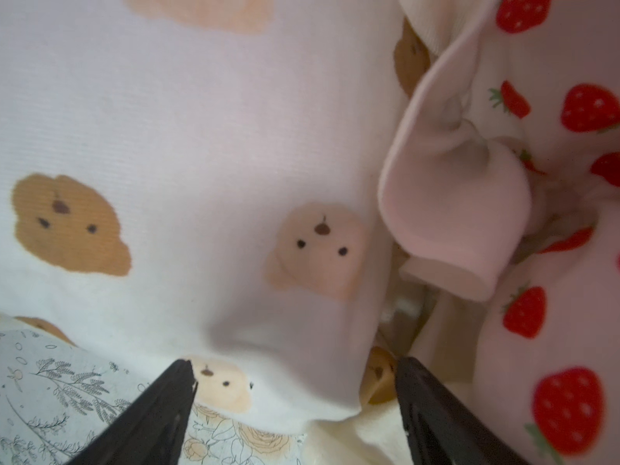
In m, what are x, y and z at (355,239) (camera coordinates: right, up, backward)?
(0.015, -0.002, -0.088)

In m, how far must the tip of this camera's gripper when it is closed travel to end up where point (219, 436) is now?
0.137

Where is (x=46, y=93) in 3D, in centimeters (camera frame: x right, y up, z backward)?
(-7.0, 3.4, -6.4)

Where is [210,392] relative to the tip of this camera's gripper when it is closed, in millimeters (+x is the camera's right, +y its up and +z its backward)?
(-40, -18, -20)

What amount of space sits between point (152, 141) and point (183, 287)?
0.151ft

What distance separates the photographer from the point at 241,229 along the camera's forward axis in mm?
82

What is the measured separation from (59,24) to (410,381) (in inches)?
5.41

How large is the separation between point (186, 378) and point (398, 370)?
3.00 inches

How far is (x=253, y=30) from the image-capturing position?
65 mm

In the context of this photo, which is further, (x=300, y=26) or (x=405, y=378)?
(x=405, y=378)

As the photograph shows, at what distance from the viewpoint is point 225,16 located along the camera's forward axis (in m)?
0.063

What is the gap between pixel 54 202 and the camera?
0.074 m

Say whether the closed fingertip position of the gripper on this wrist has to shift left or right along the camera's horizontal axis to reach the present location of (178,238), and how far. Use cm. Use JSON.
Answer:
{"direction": "left", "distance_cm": 3.7}

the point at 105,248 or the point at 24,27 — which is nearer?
the point at 24,27

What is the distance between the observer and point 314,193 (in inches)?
3.14

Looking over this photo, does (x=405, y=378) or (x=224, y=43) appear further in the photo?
(x=405, y=378)

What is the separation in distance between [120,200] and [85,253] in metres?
0.024

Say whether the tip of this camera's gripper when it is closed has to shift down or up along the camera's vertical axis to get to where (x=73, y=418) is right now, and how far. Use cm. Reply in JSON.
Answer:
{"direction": "down", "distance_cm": 8.9}

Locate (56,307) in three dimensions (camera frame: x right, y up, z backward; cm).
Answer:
(-10.1, -2.8, -9.7)

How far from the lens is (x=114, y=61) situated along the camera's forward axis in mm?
63

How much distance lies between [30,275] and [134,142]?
68 mm

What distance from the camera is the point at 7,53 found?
0.199 feet

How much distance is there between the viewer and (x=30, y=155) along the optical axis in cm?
6.8

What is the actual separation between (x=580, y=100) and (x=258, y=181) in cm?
9.9

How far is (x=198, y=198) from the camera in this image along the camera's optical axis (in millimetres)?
76
